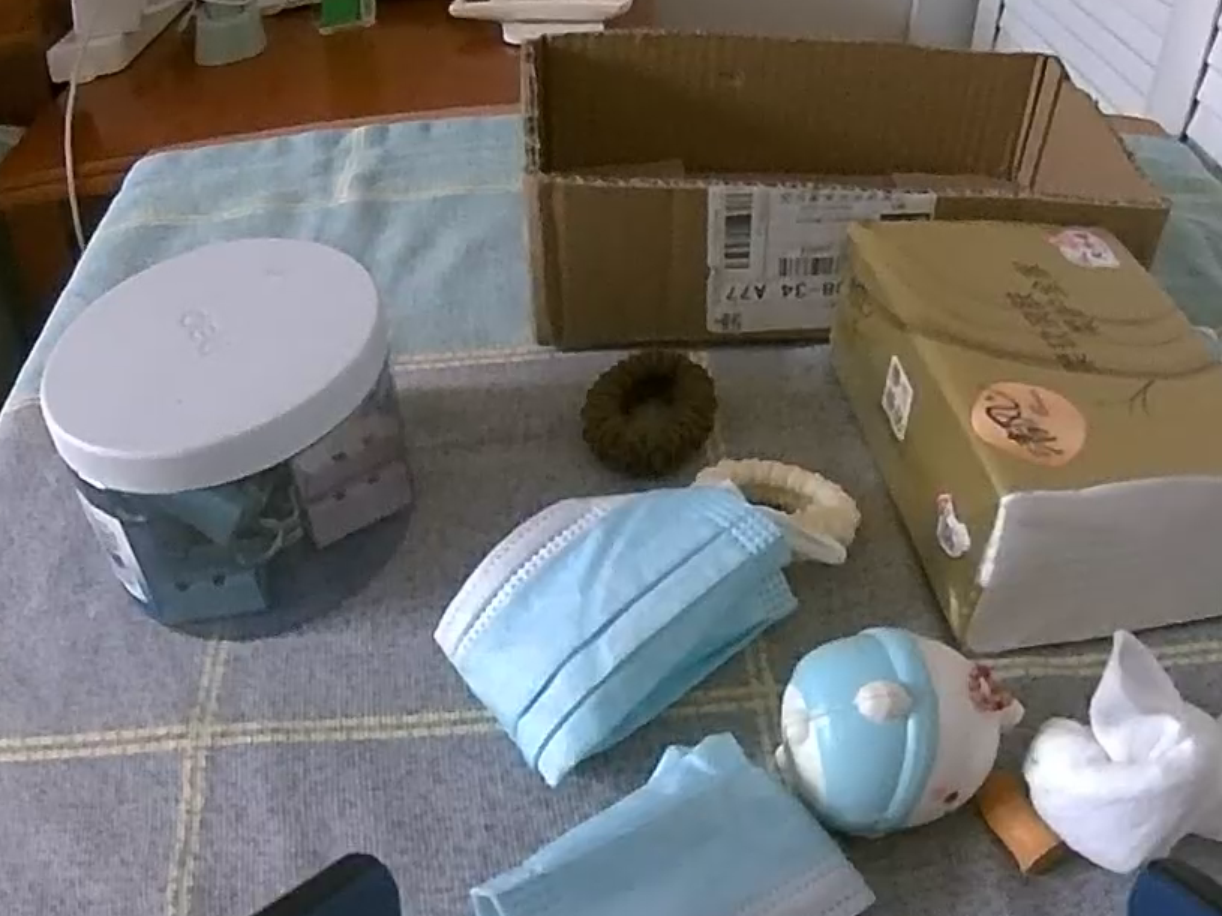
> If the gripper picked up the open cardboard box at (825,197), would it bring it closer to the camera or farther from the camera to place it at the blue cap at (885,736)?
Options: closer | farther
closer
> Would a person carrying the grey checked cloth at (180,766) over to the open cardboard box at (825,197) have to move it toward the right or the left side of the photo?
Options: right | left
right
> Direction check: does moving the open cardboard box at (825,197) to the white lid at (225,437) mean going left or right in the image?
Options: left | right
left
> Given the location of the white lid at (225,437), what camera-frame translation (left/right, up/down, forward/back) would bring the dark scrunchie at (652,414) to it?
Options: right: 3.6 inches, up: 0.8 inches, back: 4.5 inches | right: 3.6 inches, down: 0.8 inches, back: 4.5 inches | left: 3.6 inches, up: 0.8 inches, back: 4.5 inches | left: 3.6 inches, down: 0.8 inches, back: 4.5 inches
left: 3.6 inches, down: 0.8 inches, back: 4.5 inches
> In the image, is the grey checked cloth at (180,766) up or down from the open cardboard box at (825,197)?
Options: up | down
down
> in the image, relative to the white sock at (1170,774), is the grey checked cloth at (180,766) left or right?
Options: left | right
left
